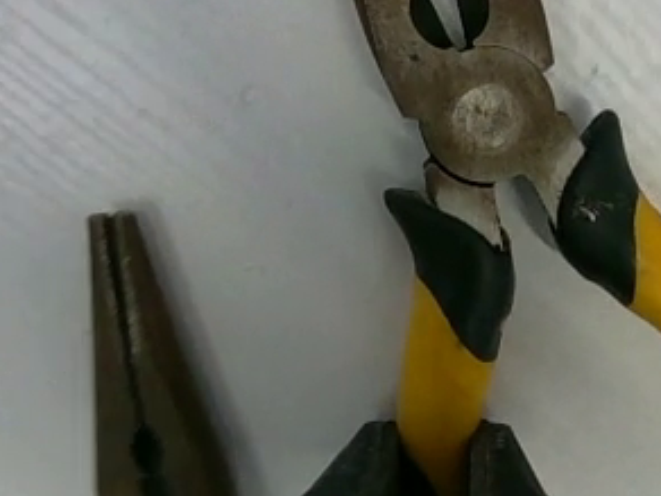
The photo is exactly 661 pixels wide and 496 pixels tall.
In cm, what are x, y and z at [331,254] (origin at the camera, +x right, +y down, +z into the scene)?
(0.0, 0.1, 14.0)

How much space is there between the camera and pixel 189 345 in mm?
145

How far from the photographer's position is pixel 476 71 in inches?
4.85

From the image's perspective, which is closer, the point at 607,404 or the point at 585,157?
the point at 585,157

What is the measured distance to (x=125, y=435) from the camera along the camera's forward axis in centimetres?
14.0

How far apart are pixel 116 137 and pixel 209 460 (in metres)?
0.05

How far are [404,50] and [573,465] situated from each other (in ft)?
0.25

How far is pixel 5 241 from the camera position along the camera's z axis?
0.14 metres

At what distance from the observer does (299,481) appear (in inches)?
5.93

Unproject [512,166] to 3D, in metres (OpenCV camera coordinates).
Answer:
(0.026, -0.011, 0.125)

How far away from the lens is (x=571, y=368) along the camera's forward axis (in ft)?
0.47

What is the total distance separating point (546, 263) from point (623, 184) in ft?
0.07

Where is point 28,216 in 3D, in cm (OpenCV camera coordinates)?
(-4.4, -0.4, 14.1)

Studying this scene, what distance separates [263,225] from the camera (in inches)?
5.50

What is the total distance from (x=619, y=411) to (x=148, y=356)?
0.08 metres

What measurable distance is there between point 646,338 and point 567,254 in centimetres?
2.7

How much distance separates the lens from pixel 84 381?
0.15 m

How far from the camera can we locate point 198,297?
143 millimetres

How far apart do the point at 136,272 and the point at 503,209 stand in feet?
0.18
